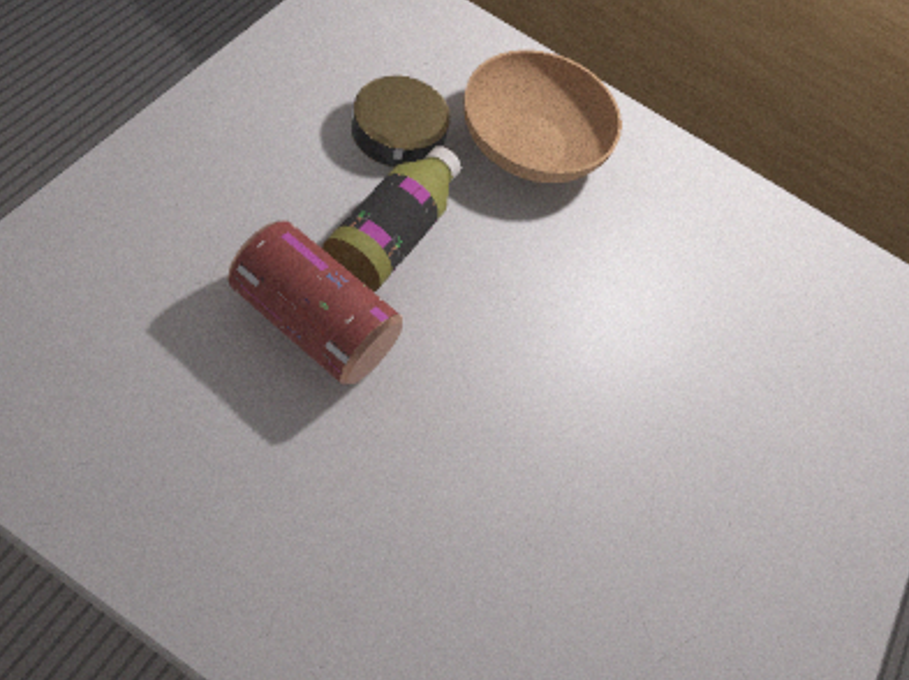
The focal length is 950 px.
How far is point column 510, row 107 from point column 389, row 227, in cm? 22 cm
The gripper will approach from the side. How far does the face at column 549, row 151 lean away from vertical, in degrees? 89°
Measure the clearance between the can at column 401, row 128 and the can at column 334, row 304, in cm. 12 cm
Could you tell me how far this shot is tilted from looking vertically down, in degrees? 30°
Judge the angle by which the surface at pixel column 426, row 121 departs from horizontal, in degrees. 1°
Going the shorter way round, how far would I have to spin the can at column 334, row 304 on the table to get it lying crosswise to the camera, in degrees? 40°
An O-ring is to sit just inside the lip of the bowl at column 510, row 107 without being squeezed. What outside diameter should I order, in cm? 14 cm
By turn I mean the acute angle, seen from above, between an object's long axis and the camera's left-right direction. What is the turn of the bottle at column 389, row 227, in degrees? 58°
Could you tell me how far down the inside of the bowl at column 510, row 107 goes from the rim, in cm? 4 cm
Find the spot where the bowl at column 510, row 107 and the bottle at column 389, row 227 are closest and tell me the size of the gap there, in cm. 3 cm
